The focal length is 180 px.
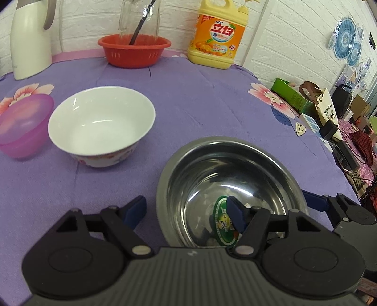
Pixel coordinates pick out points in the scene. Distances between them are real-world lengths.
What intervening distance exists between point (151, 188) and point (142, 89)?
7.88 inches

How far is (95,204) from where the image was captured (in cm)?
14.0

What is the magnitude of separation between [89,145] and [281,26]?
0.76 meters

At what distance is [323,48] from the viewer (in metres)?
0.60

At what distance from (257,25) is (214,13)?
0.810ft

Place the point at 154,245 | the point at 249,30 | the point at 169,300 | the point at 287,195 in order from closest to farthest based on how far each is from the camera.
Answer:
the point at 169,300 < the point at 154,245 < the point at 287,195 < the point at 249,30

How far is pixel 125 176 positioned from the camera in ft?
0.55

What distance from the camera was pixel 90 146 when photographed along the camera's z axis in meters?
0.17

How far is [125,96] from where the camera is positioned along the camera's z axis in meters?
0.19

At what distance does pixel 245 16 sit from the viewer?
0.36 metres

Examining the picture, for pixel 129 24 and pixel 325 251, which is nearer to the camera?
pixel 325 251

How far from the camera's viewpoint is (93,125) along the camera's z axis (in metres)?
0.18

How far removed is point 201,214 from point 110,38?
1.496 feet

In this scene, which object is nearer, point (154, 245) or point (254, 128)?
point (154, 245)

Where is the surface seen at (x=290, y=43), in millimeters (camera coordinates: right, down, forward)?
(415, -494, 561)

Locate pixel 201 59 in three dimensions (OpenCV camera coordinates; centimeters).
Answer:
(1.9, -27.5, 44.4)

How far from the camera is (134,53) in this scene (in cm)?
30.5
